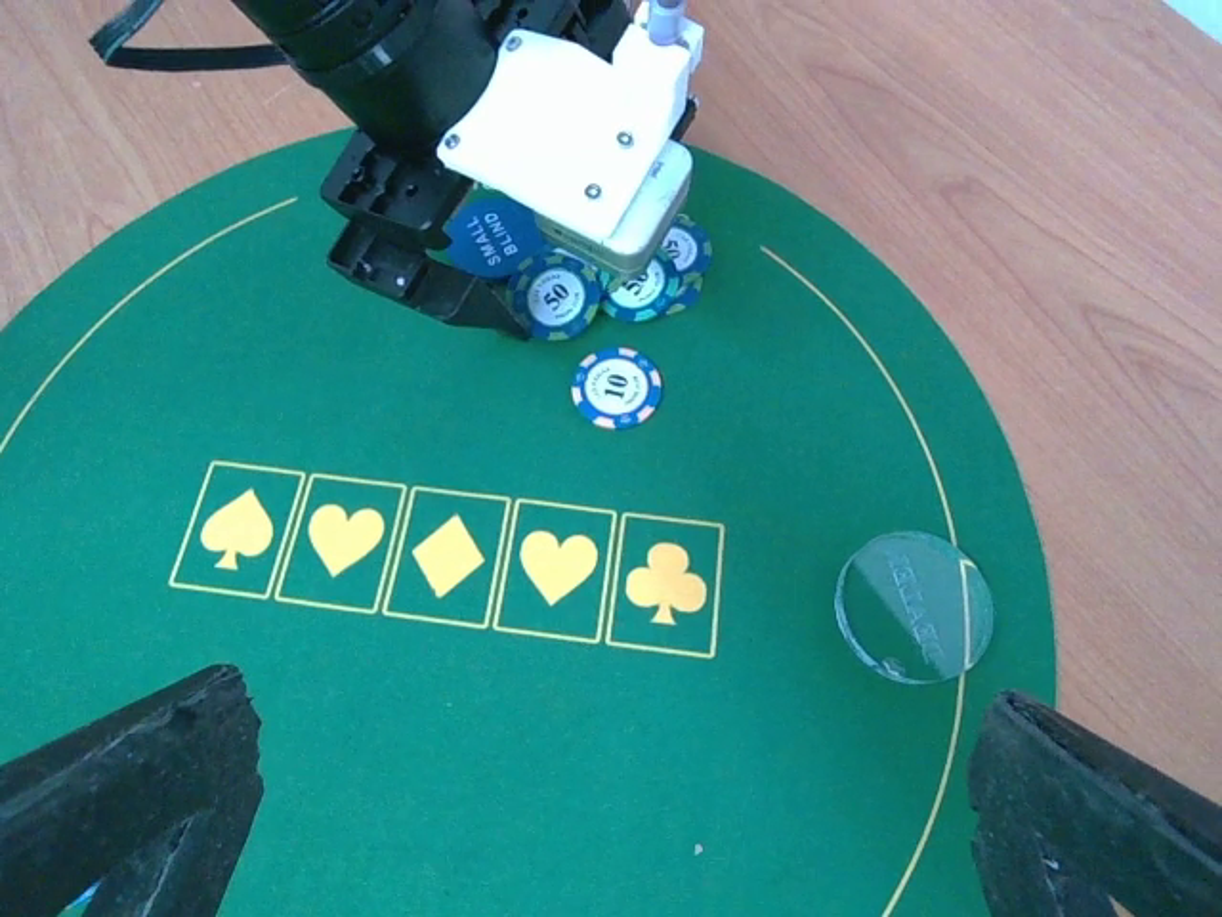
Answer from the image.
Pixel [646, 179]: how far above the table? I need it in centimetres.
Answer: 12.3
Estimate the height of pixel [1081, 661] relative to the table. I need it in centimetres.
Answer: 0.0
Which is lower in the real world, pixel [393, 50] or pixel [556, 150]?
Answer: pixel [556, 150]
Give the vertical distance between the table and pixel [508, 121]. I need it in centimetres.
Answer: 12.3
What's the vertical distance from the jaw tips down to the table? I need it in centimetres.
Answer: 20.3
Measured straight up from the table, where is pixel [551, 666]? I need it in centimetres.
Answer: 0.0
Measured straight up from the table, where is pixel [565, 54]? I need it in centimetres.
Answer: 13.2
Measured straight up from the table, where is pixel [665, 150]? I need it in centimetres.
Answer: 12.5
